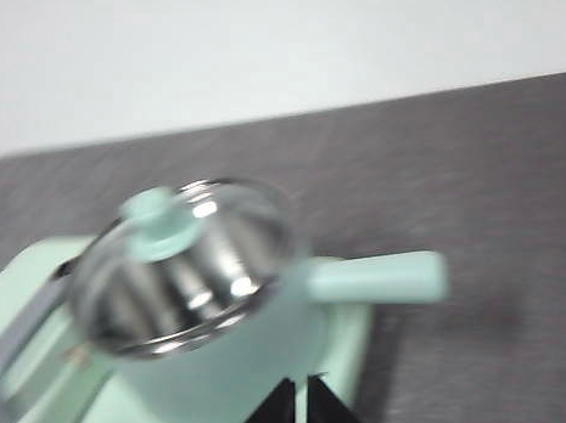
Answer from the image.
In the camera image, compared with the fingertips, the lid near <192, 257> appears higher.
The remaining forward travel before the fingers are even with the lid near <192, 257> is 206mm.
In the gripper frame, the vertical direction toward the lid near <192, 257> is down.
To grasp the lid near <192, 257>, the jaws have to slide left.
